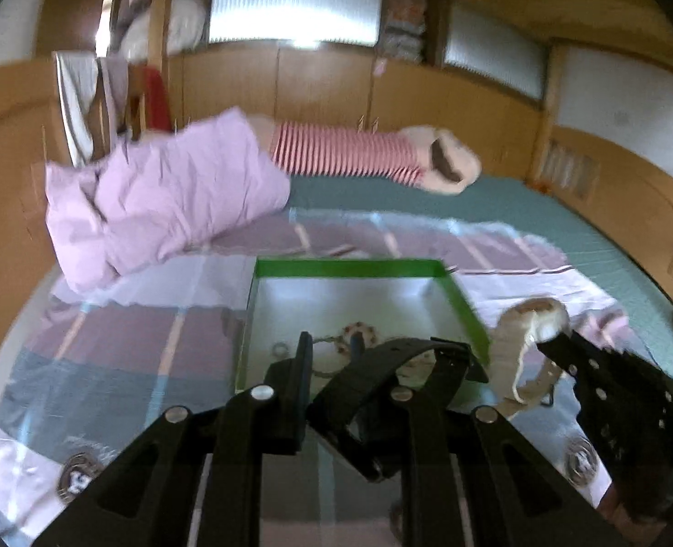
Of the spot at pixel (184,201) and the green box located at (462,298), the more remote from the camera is the spot at pixel (184,201).
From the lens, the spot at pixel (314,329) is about 36.8 cm away.
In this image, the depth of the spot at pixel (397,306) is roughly 41.5 cm.
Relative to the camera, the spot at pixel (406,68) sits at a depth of 91.9 cm.
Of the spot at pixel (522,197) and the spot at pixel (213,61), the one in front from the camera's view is the spot at pixel (213,61).
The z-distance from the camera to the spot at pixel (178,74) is 75.9 cm.
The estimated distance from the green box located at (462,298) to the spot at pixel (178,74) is 119.4 cm.
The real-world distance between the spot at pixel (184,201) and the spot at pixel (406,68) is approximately 103.4 cm.
